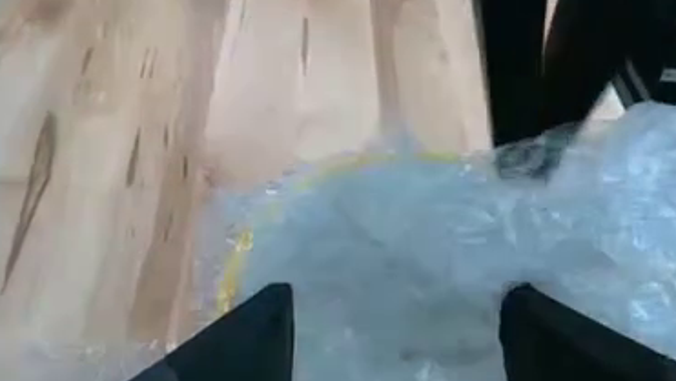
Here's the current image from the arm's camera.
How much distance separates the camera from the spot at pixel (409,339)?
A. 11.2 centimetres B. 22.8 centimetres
A.

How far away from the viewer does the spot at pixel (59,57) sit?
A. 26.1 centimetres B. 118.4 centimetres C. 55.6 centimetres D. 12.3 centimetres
A.

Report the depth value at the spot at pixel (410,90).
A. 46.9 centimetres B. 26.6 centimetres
B.

